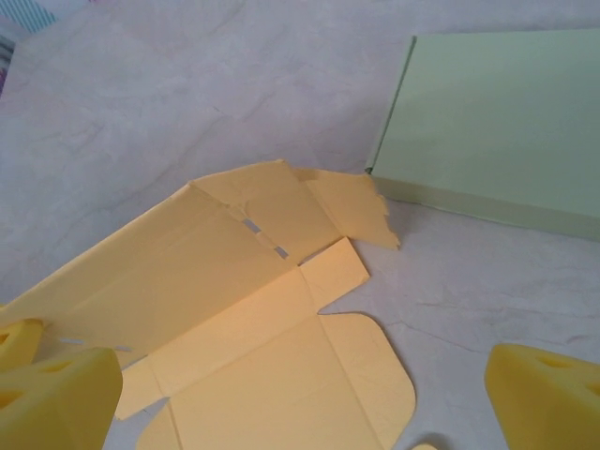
<question>Along the tool's pointing axis, how far past the tip is the box at (254, 367)? Reply in plain English.</question>
<answer>Around 13.8 cm forward.</answer>
<question>Left or right: where is the box at (254, 367) relative to the jaws? Reply in plain English.</question>
<answer>Left, as far as I can tell.</answer>
<question>up/down in my cam frame to face the box at (254, 367)
Reply in plain English.</question>
<answer>Nudge it down.</answer>
